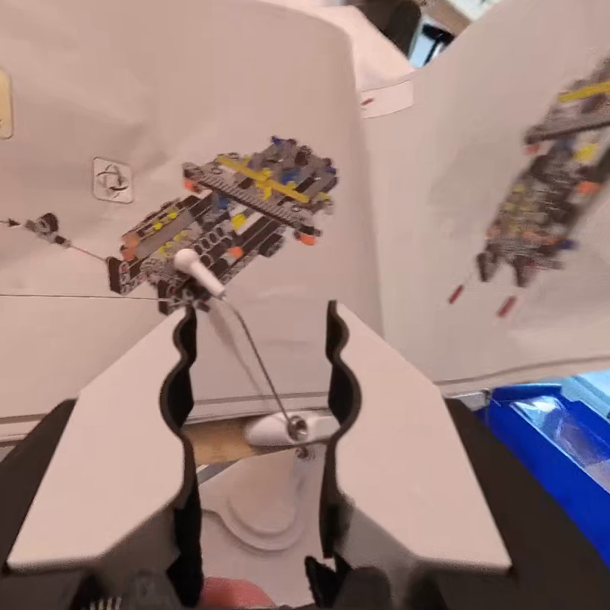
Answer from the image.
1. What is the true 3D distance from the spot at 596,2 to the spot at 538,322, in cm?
My estimate is 13.0cm.
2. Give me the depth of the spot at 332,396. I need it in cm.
About 10.8cm from the camera.
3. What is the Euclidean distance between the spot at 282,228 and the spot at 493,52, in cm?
It comes to 13.8cm.
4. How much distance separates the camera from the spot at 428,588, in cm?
Depth: 5.9cm.
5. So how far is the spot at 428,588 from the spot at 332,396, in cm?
About 5.3cm.
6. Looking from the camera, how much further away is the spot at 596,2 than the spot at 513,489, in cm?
Around 12.7cm, I think.
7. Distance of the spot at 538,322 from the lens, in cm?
Roughly 20.4cm.
